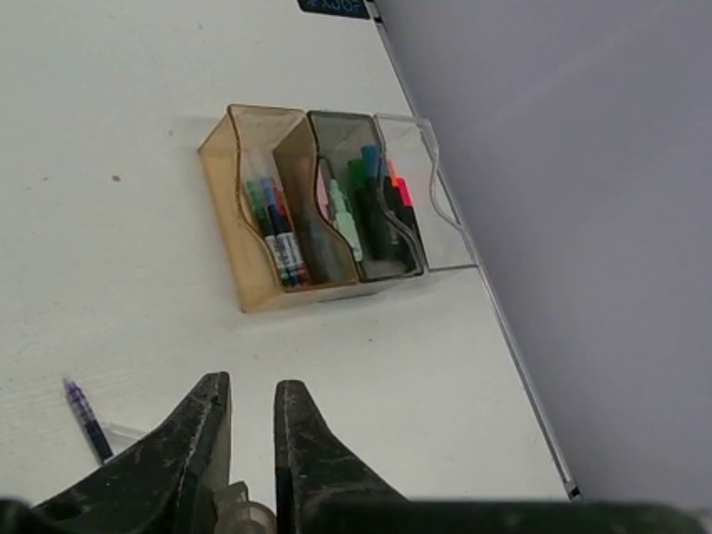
1. What's the fingertip-to-target distance if the target is the pen at x=77, y=400? Measure in cm. Round it.
33 centimetres
